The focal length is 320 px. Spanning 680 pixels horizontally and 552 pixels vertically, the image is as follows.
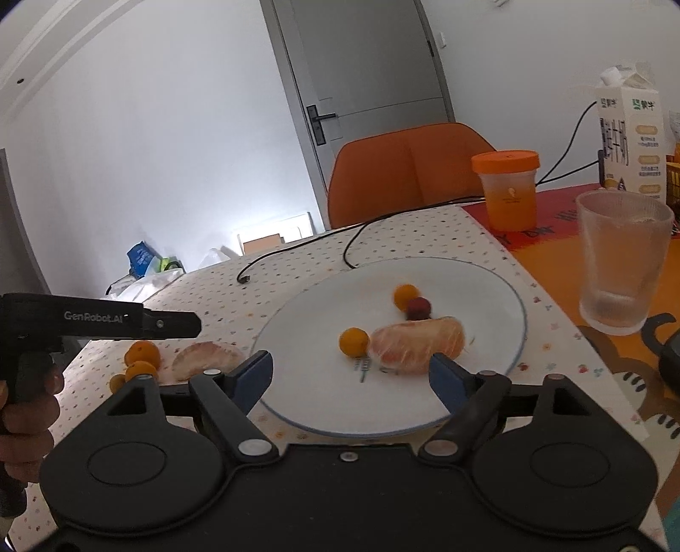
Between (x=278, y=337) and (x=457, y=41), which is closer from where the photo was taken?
(x=278, y=337)

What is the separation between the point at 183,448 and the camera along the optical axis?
2.01 inches

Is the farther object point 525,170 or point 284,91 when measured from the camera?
point 284,91

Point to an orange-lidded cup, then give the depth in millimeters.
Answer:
(508, 189), 383 millimeters

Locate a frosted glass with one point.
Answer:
[623, 266]

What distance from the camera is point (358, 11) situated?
1319 mm

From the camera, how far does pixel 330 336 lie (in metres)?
0.283

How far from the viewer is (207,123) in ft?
5.178

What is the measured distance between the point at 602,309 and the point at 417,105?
1.719 m

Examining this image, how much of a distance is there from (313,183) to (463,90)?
98.3 centimetres

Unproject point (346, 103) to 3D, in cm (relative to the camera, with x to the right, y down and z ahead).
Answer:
(-1.5, -97.8, 156.3)

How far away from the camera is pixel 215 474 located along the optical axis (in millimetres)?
45

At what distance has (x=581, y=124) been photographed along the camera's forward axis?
63.8 cm

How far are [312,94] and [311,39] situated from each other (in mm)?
348

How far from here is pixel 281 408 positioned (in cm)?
18.0

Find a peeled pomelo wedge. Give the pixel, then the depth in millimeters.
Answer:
[415,346], 207 millimeters

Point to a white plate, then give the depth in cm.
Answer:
[489,293], 24.0 cm

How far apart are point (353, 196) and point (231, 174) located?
49.81 inches

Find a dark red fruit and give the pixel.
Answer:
[419, 308]

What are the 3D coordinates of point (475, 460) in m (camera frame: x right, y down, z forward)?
(0.024, 0.035, 0.050)

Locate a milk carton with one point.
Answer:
[631,140]

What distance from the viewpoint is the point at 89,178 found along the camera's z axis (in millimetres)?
1626

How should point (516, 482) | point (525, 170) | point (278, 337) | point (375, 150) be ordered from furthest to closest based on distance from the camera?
point (375, 150) > point (525, 170) > point (278, 337) > point (516, 482)
